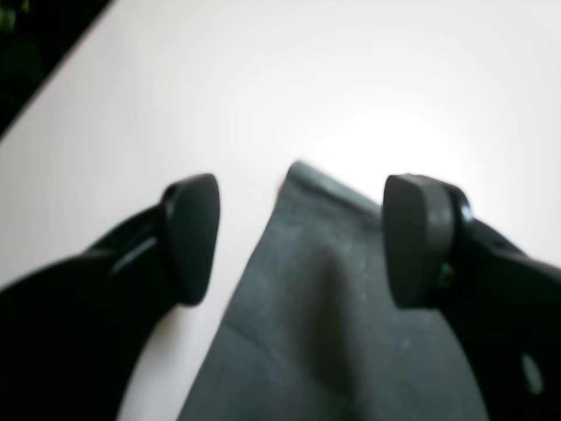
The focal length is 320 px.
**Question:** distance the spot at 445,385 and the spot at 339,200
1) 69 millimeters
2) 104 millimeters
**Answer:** 2

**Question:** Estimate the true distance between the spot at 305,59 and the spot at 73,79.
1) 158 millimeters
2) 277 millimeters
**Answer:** 1

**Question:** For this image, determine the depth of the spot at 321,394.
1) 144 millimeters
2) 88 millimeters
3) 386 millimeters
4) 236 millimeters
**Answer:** 1

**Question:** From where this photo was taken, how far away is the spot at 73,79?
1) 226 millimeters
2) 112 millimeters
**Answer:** 1

